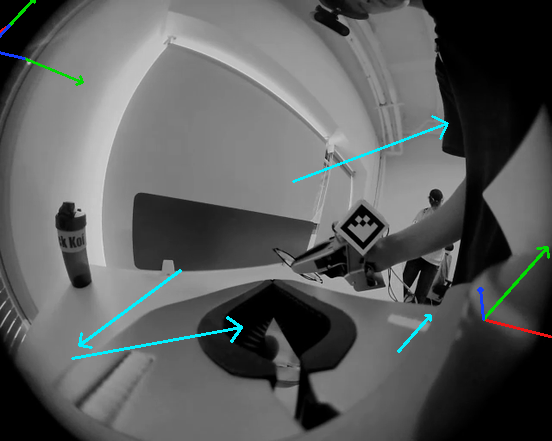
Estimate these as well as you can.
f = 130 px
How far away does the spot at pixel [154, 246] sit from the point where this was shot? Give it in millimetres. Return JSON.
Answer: {"result_mm": 306}
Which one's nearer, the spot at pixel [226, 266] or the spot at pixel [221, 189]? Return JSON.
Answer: {"result": "spot at pixel [226, 266]"}
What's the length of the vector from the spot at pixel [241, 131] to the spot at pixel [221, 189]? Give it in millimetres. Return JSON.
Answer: {"result_mm": 312}
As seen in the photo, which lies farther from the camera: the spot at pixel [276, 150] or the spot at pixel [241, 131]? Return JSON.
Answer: {"result": "spot at pixel [276, 150]"}
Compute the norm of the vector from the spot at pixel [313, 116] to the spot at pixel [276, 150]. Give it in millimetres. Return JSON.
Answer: {"result_mm": 462}
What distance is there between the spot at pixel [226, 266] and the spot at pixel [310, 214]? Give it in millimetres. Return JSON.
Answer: {"result_mm": 764}
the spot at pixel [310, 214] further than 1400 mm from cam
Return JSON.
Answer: {"result": false}
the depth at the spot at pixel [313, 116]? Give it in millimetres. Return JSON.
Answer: {"result_mm": 795}
